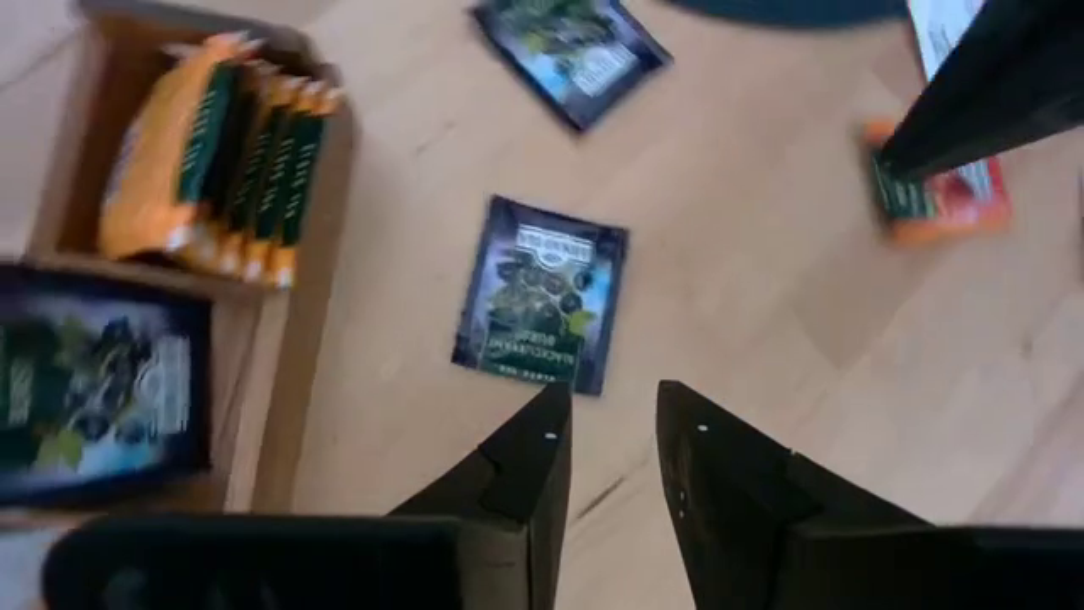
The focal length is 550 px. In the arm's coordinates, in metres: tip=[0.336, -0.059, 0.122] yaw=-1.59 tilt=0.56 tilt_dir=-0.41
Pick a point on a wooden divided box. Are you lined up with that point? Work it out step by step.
Wooden divided box: pixel (314, 221)
Going straight down, the gripper lands at: (502, 403)
Error right in the picture ≈ -0.069 m
Error up in the picture ≈ 0.058 m
Picture right, in the arm's axes = (cos(yaw), sin(yaw)) = (cos(-1.59), sin(-1.59)) = (-0.019, -1.000)
Picture up, in the arm's axes = (-sin(yaw), cos(yaw)) = (1.000, -0.019)
Move = error right · picture right + error up · picture up = -0.069 · (-0.019, -1.000) + 0.058 · (1.000, -0.019) = (0.059, 0.068) m
Target = tip + move = (0.336, -0.059) + (0.059, 0.068) = (0.395, 0.009) m
Length of the move = √(0.059² + 0.068²) = 0.090 m
Lined up (within 0.02 m)? 0.090 ≥ 0.02, so no
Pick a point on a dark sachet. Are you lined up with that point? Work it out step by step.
Dark sachet: pixel (541, 292)
Going straight down, the gripper lands at: (502, 403)
Error right in the picture ≈ 0.015 m
Error up in the picture ≈ 0.047 m
Picture right, in the arm's axes = (cos(yaw), sin(yaw)) = (cos(-1.59), sin(-1.59)) = (-0.019, -1.000)
Picture up, in the arm's axes = (-sin(yaw), cos(yaw)) = (1.000, -0.019)
Move = error right · picture right + error up · picture up = 0.015 · (-0.019, -1.000) + 0.047 · (1.000, -0.019) = (0.047, -0.016) m
Target = tip + move = (0.336, -0.059) + (0.047, -0.016) = (0.383, -0.075) m
Length of the move = √(0.047² + (-0.016)²) = 0.050 m
Lined up (within 0.02 m)? 0.050 ≥ 0.02, so no
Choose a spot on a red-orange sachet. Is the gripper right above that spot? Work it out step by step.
Red-orange sachet: pixel (935, 194)
Going straight down, the gripper lands at: (502, 403)
Error right in the picture ≈ 0.214 m
Error up in the picture ≈ 0.103 m
Picture right, in the arm's axes = (cos(yaw), sin(yaw)) = (cos(-1.59), sin(-1.59)) = (-0.019, -1.000)
Picture up, in the arm's axes = (-sin(yaw), cos(yaw)) = (1.000, -0.019)
Move = error right · picture right + error up · picture up = 0.214 · (-0.019, -1.000) + 0.103 · (1.000, -0.019) = (0.099, -0.216) m
Target = tip + move = (0.336, -0.059) + (0.099, -0.216) = (0.435, -0.275) m
Length of the move = √(0.099² + (-0.216)²) = 0.238 m
Lined up (within 0.02 m)? 0.238 ≥ 0.02, so no
